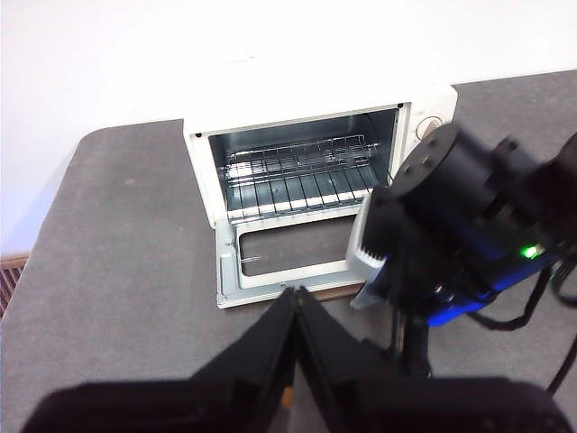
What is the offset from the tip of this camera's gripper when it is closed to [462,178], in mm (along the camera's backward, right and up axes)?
(-157, 113, 56)

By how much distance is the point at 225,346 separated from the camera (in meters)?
0.521

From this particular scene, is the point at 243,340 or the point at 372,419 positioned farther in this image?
the point at 243,340

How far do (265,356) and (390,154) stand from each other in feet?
1.819

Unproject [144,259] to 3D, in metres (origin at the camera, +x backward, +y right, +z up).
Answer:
(-0.636, -0.233, -0.066)

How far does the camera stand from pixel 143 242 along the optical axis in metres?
0.664

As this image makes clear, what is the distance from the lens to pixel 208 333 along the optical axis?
21.12 inches

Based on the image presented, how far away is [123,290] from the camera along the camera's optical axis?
0.595m

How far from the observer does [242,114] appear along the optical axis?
0.527 m

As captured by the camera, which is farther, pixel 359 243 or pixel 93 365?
pixel 93 365

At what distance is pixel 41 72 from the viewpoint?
2.713 feet

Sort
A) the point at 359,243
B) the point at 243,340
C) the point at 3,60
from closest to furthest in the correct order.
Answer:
the point at 243,340 < the point at 359,243 < the point at 3,60

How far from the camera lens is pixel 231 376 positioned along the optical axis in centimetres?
7.9

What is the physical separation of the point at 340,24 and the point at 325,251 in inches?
19.67

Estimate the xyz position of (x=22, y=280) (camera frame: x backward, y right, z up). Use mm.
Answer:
(-622, -413, -97)

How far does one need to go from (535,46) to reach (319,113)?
702 mm

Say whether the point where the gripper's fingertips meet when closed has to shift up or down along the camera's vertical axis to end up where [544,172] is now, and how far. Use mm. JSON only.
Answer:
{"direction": "up", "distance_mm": 60}

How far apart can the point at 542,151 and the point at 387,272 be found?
0.593 m

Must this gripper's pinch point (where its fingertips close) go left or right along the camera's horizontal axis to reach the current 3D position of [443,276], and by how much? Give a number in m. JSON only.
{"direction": "right", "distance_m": 0.110}

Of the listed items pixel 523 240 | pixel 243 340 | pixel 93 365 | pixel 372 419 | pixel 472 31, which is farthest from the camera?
pixel 472 31

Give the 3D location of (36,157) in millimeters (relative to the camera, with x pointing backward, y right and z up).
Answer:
(-941, -592, 137)

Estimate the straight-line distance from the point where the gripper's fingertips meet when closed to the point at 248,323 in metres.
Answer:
0.439

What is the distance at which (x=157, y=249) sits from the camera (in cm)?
65.0

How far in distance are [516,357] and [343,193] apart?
31.5 centimetres

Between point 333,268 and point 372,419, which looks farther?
point 333,268

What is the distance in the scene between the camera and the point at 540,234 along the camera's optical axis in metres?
0.275

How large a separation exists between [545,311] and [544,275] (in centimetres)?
22.1
